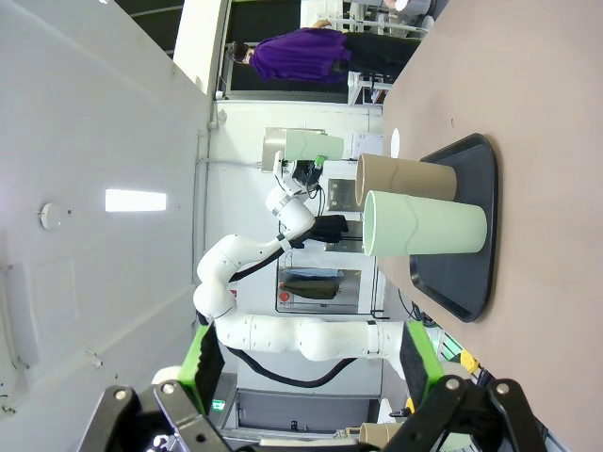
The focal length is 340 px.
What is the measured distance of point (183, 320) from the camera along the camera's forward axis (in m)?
3.844

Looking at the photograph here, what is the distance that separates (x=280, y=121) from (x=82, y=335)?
358.2 centimetres

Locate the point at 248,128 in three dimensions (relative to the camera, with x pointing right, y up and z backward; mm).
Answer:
(-811, 1471, -4506)

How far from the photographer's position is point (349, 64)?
224.4cm

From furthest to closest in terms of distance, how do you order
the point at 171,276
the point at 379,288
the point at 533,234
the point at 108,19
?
the point at 379,288
the point at 171,276
the point at 108,19
the point at 533,234

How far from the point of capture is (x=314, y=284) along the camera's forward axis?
3961 mm

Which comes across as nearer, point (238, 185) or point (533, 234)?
point (533, 234)

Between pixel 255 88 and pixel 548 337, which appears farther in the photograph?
pixel 255 88

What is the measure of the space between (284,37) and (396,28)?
1163 mm

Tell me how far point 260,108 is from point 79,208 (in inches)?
123.18

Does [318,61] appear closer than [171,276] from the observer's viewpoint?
Yes

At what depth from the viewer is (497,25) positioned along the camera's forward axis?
340mm

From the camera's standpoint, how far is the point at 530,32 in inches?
10.72

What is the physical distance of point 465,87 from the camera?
46.4cm

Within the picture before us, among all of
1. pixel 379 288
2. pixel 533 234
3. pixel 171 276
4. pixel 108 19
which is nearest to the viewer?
pixel 533 234

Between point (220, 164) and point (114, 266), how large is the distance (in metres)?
2.428

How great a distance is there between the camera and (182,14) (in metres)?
3.988

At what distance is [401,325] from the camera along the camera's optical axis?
952 mm

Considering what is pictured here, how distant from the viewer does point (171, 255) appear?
11.713 feet

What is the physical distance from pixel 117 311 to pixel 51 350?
85.2 centimetres

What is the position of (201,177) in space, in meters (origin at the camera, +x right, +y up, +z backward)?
(-1.391, 0.759, -4.296)

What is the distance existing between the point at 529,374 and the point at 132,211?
9.850 feet

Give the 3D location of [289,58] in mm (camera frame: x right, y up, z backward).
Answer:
(-125, 1265, -2225)
